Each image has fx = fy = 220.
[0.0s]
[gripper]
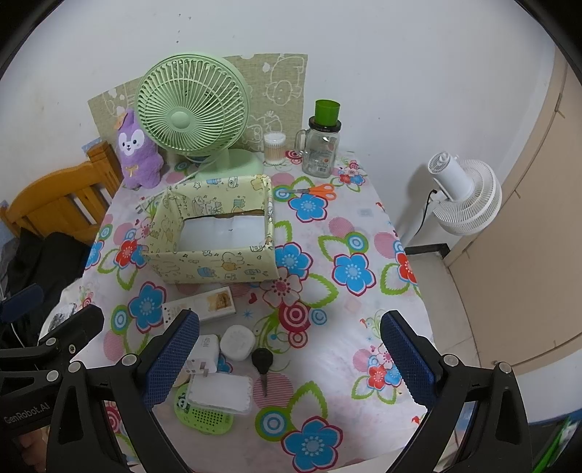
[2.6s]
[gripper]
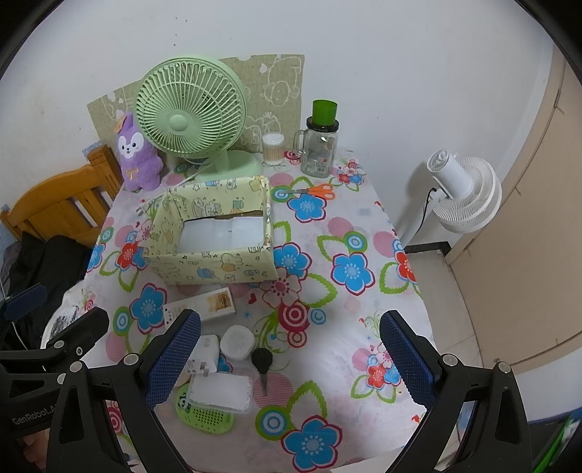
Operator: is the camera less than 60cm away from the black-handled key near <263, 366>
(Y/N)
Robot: Y.
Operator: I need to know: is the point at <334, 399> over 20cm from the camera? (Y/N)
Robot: Y.
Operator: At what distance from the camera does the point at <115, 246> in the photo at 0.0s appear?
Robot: 39.8cm, roughly.
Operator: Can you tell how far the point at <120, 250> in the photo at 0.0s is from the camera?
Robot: 39.4cm.
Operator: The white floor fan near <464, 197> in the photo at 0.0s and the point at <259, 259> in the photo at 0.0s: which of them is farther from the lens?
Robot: The white floor fan near <464, 197> in the photo at 0.0s is the more distant one.
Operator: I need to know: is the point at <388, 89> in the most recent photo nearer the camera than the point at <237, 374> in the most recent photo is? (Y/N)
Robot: N.
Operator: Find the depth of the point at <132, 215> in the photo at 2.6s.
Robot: Estimated at 46.1cm.
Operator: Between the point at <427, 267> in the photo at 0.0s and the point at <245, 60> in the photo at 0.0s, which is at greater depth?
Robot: The point at <427, 267> in the photo at 0.0s lies farther out.
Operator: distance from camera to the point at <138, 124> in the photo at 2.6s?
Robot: Somewhere near 31.0cm.
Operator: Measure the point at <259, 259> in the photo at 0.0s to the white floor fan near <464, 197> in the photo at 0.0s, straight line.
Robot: Estimated: 66.6cm.
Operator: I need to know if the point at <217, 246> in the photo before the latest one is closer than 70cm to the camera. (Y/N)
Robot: Y.
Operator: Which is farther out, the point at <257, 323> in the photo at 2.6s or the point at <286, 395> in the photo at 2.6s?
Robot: The point at <257, 323> in the photo at 2.6s is the farther one.
